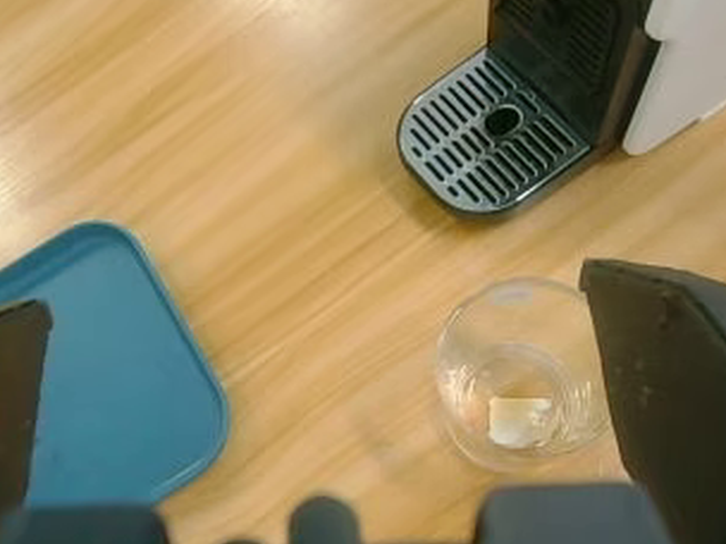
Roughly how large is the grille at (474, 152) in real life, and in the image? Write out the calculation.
True size ≈ 7.6 cm
Edge pixels: (434, 193), (534, 93)
Size in pixels = sqrt((534 - 434)^2 + (193 - 93)^2) = 141 px
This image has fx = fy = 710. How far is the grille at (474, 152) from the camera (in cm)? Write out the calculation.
Depth = focal length * true size / size in pixels = 710 * 7.6 / 141 = 38.3 cm
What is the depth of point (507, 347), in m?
0.362
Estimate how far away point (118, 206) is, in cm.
42.8
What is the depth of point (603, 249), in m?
0.367
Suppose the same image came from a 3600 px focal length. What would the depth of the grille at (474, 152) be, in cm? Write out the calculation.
Depth = focal length * true size / size in pixels = 3600 * 7.6 / 141 = 194.0 cm
